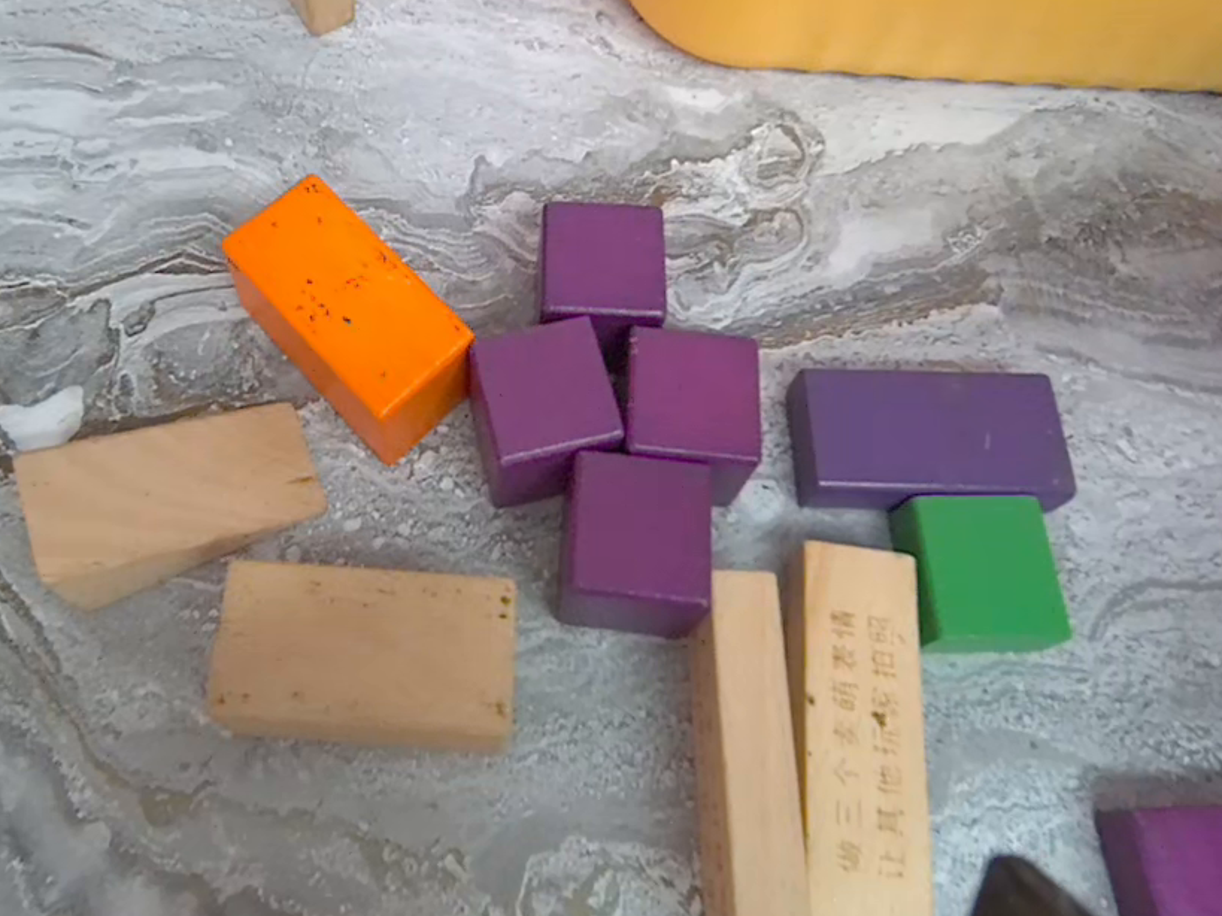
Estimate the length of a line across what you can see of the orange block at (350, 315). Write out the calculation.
Real size ≈ 3.4 cm
Opposite edges: (296, 364), (406, 265)
Apparent size = sqrt((406 - 296)^2 + (364 - 265)^2) = 148 px
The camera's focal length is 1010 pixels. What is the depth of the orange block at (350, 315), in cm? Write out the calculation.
Depth = focal length * real size / apparent size = 1010 * 3.4 / 148 = 23.2 cm
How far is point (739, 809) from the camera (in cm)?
19.3
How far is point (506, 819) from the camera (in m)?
0.214
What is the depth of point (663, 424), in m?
0.223
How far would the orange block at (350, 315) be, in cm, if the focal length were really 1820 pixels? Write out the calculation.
Depth = focal length * real size / apparent size = 1820 * 3.4 / 148 = 41.8 cm
